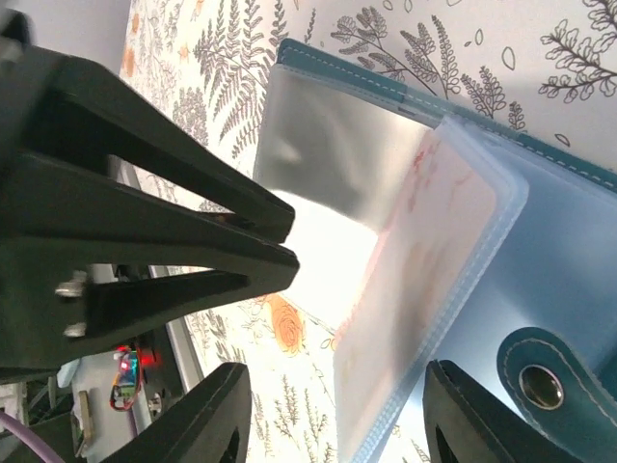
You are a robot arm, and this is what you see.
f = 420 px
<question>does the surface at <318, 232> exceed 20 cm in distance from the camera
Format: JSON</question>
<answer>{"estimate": false}</answer>
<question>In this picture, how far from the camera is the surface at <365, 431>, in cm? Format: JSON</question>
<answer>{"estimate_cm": 10.2}</answer>
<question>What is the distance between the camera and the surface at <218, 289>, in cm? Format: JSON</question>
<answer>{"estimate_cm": 13.2}</answer>
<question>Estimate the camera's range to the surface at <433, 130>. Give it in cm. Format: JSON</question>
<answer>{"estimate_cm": 12.2}</answer>
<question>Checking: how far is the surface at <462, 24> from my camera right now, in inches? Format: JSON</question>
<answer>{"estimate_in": 5.0}</answer>
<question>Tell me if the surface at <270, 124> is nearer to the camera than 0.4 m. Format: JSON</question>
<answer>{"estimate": true}</answer>
